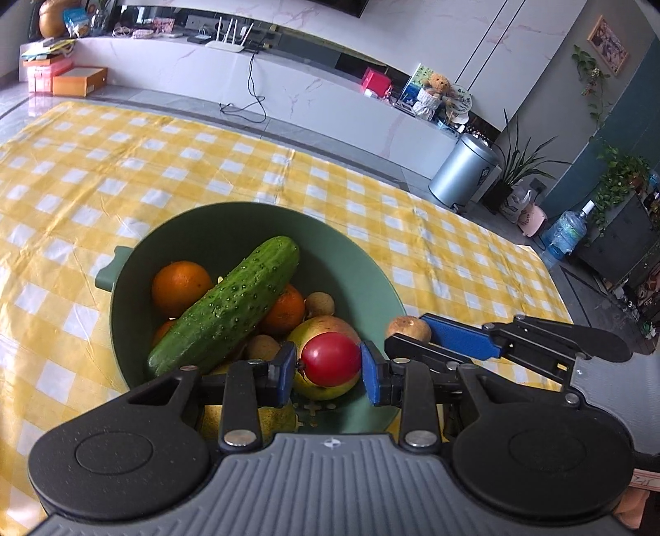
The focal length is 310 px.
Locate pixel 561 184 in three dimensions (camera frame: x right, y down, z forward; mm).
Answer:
(1944, -773, 1981)

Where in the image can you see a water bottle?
(563, 237)

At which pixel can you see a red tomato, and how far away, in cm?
[330,358], 14.9 cm

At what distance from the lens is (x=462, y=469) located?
0.047 metres

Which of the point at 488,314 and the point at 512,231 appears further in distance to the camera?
the point at 512,231

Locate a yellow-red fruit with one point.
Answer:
[326,327]

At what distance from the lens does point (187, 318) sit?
163mm

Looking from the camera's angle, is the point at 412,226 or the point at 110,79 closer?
the point at 412,226

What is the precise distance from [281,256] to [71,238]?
22.3cm

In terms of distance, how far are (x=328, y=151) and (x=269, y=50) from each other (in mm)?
738

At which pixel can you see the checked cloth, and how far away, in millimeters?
(123, 165), 314 millimeters

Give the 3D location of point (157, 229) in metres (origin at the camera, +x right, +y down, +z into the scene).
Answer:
(-0.116, -0.031, 0.181)

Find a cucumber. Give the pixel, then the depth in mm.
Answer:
(231, 304), 178 mm

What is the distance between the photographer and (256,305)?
19.2 centimetres

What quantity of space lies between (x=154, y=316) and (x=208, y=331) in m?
0.060

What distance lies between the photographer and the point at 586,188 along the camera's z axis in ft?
6.373

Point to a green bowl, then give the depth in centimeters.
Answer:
(342, 255), 25.7 centimeters

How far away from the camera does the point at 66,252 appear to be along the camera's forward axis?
214 millimetres

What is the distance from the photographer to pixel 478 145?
140.2cm

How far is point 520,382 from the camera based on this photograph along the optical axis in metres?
0.347

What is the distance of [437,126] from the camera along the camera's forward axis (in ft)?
5.270

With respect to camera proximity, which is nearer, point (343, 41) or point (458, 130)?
point (343, 41)

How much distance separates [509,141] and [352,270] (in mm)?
2139
